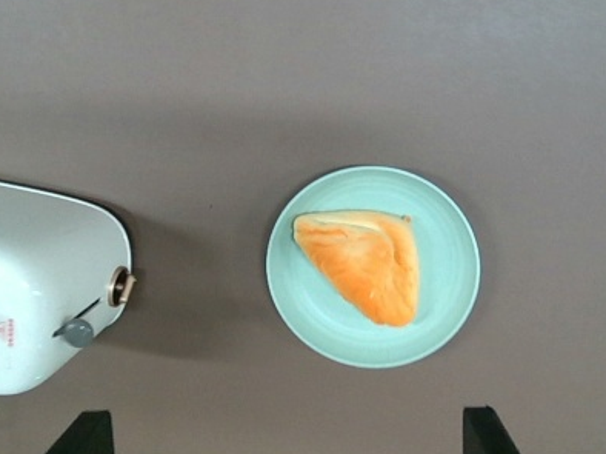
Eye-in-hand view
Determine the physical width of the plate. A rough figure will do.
Roughly 20 cm.
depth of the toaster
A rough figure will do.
The depth is 46 cm.
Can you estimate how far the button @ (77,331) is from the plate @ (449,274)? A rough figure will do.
Best guess: 33 cm.
